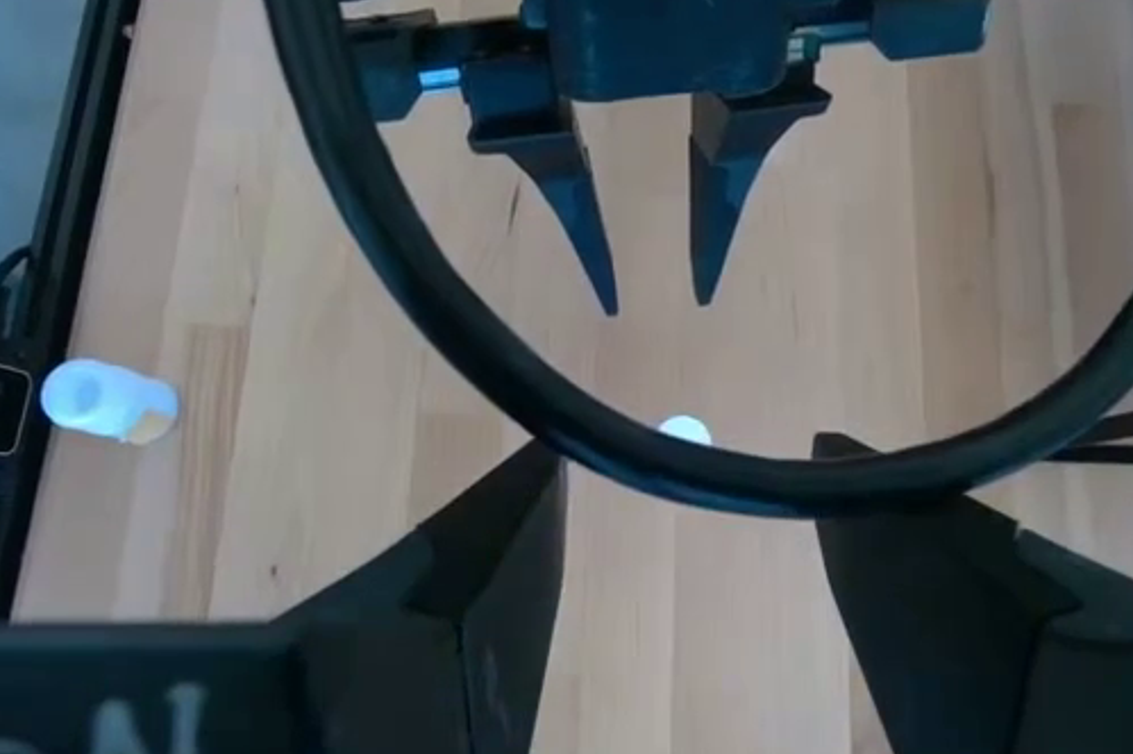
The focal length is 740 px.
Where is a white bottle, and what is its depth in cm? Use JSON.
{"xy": [105, 400], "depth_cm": 33.3}
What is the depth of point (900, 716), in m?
0.081
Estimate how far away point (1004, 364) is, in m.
0.427
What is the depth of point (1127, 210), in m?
0.454
